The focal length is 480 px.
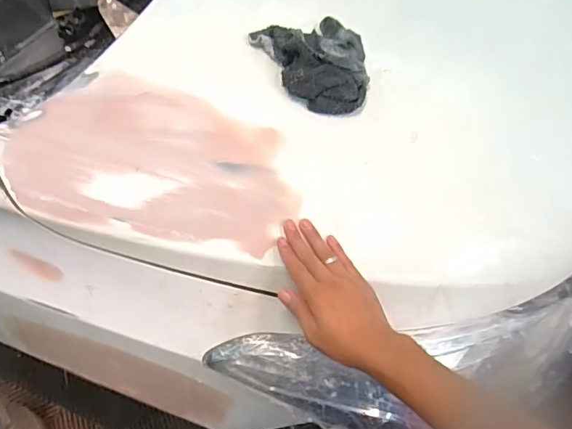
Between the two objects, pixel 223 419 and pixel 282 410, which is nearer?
pixel 282 410

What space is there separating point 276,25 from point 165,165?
25.9 cm

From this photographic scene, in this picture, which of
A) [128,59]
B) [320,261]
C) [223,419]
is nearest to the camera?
[320,261]

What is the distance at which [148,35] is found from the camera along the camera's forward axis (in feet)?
2.142

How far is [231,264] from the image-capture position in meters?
0.589

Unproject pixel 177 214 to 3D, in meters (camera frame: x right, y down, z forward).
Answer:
(-0.133, 0.000, 0.581)

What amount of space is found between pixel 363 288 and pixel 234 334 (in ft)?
0.603

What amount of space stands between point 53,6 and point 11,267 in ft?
1.211

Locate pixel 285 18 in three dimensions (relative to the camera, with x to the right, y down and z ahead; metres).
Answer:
(-0.002, -0.277, 0.676)

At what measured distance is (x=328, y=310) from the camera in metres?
0.511

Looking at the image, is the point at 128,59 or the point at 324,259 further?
the point at 128,59

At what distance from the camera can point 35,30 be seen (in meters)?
0.666

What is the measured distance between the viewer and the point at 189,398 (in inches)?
27.65

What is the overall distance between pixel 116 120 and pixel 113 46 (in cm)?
12.4

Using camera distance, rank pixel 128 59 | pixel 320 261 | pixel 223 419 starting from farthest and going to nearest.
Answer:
pixel 223 419, pixel 128 59, pixel 320 261

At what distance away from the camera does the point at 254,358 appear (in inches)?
24.36

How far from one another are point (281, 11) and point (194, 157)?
0.259 meters

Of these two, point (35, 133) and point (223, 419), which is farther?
point (223, 419)

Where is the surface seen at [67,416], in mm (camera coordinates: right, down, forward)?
(-612, 564, 1330)

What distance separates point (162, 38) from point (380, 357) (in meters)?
0.497

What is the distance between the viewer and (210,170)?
23.44 inches

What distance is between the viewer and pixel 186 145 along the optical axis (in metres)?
0.600

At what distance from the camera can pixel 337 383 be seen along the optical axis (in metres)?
0.615
